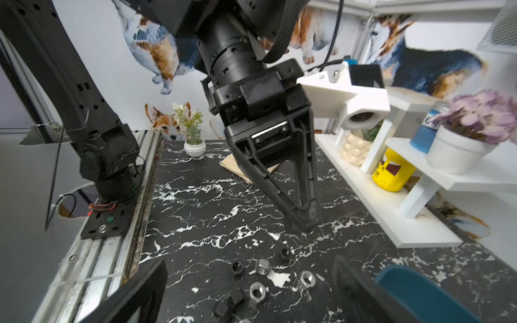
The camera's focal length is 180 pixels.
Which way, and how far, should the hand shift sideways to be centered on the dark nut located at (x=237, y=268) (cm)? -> I'd say 2.3cm to the left.
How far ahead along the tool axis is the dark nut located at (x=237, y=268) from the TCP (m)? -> Roughly 0.134m ahead of the tips.
